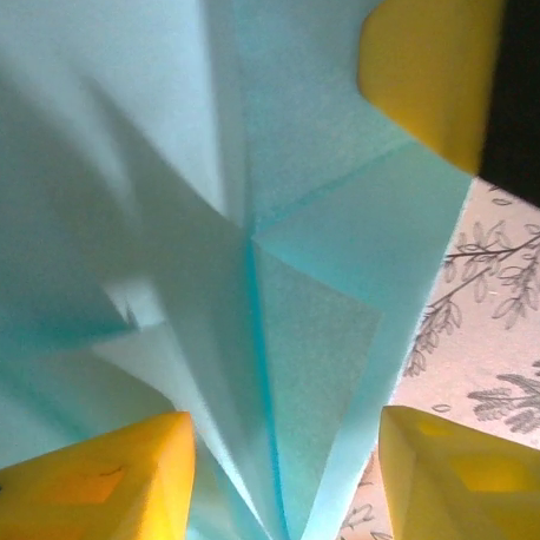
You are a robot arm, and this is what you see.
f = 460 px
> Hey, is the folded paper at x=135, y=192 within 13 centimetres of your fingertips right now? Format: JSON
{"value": true}
